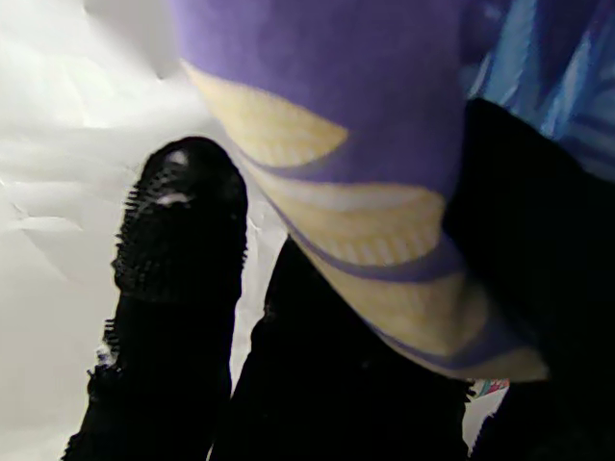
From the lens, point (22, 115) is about 23in away.
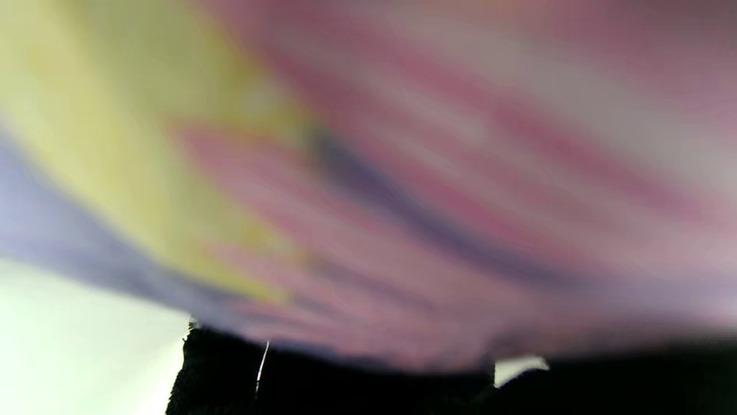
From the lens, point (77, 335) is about 17in away.
